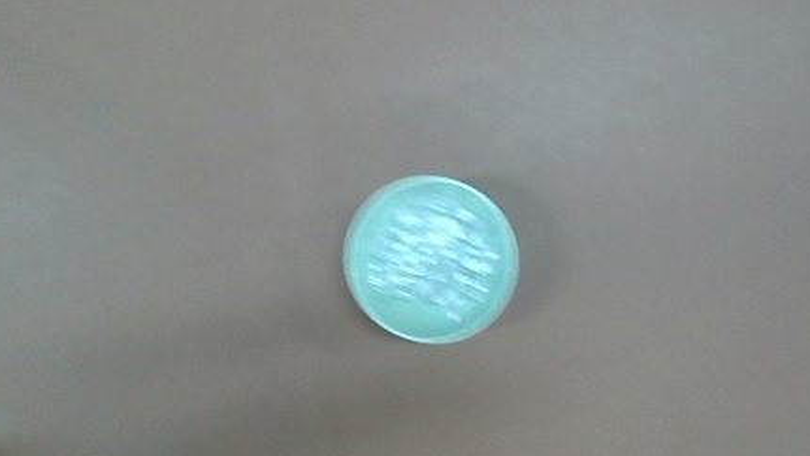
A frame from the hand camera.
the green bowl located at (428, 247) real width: 14.0 cm.
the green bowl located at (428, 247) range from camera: 61.3 cm.
